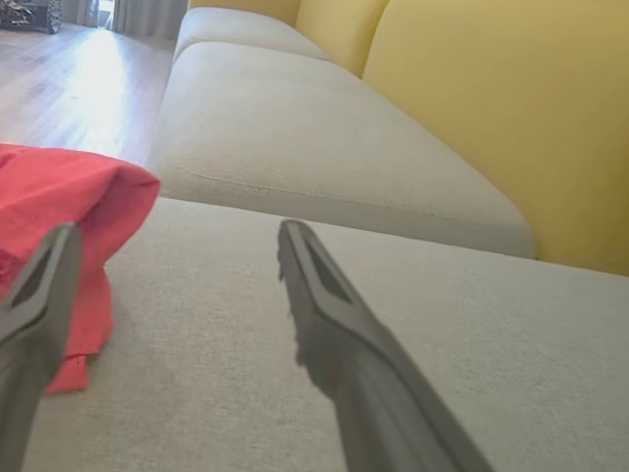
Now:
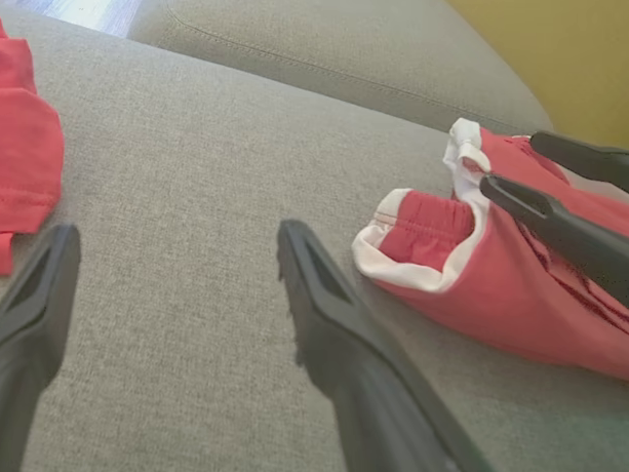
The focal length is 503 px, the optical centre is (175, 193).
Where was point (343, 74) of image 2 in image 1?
[328, 198]
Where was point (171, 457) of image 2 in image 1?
out of view
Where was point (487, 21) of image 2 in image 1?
[454, 132]
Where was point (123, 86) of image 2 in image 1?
[148, 237]
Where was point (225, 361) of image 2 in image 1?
[248, 439]
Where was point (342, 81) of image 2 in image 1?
[328, 204]
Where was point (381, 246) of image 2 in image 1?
hidden
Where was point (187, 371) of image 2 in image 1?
[221, 449]
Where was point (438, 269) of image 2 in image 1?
hidden
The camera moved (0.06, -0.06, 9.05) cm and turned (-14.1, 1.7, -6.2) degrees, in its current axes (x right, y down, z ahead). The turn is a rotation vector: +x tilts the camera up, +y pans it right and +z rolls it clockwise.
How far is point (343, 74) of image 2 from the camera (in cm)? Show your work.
Match in image 1: (328, 198)
Lens distortion: small
Without the rotation = (328, 198) rotated by (14.1, -1.7, 6.2) degrees = (321, 89)
Shift in x = 321 − 343 = -22 px
Pixels from centre = 321 − 175 = 146 px
Depth = (focal length × move right − pixels from centre × move ahead) / shift = (503 × 0.06 − 146 × 9.05) / (-22) = (30.18 − 1321.3) / (-22) = -1291.12 / (-22) = 58.7 cm
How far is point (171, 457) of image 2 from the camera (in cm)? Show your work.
Match in image 1: out of view, so can't triangulate
Estimated depth ≈ 16.1 cm
